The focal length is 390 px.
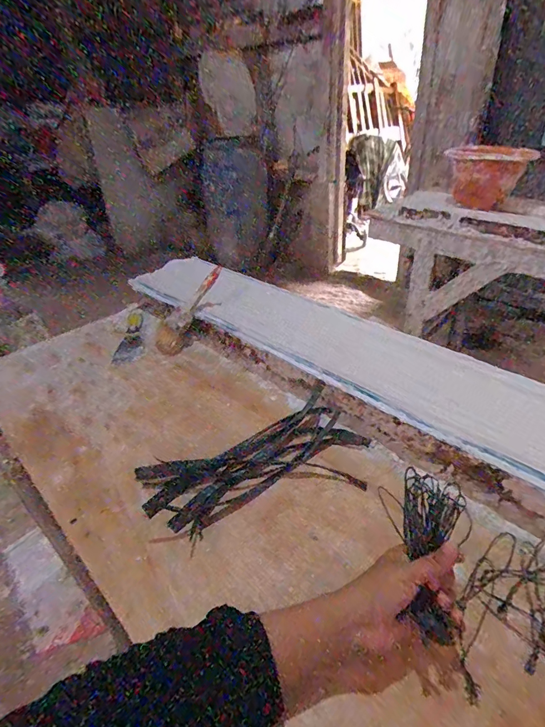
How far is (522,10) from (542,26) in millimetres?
107

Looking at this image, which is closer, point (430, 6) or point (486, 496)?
point (486, 496)

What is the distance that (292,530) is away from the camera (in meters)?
0.459

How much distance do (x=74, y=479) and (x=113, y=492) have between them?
0.064 metres

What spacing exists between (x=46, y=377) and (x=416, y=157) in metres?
2.215

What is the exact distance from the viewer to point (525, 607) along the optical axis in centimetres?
38.0

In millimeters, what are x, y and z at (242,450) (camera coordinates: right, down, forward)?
(-42, 122, 544)

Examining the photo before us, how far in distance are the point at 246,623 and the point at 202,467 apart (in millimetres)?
209

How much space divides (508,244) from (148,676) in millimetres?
1353

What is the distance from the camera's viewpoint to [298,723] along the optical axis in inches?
12.50

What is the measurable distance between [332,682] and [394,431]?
306mm

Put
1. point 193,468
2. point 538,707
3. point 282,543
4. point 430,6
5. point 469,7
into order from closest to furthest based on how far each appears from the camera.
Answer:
point 538,707, point 282,543, point 193,468, point 469,7, point 430,6

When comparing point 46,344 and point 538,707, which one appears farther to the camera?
point 46,344

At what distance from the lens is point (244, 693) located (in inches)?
12.82

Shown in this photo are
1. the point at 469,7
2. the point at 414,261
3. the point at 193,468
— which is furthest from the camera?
the point at 469,7

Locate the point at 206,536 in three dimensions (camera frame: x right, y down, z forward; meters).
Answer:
(-0.076, 0.200, 0.450)

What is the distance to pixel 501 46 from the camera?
167.3 centimetres

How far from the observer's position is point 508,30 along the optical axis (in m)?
1.628

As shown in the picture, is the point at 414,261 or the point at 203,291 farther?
the point at 414,261

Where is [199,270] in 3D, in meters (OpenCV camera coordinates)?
(-0.194, -0.245, 1.029)

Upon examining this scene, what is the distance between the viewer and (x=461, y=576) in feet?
1.316

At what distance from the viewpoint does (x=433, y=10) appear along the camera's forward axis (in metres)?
1.793

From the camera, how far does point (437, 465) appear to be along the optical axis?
51.4 cm
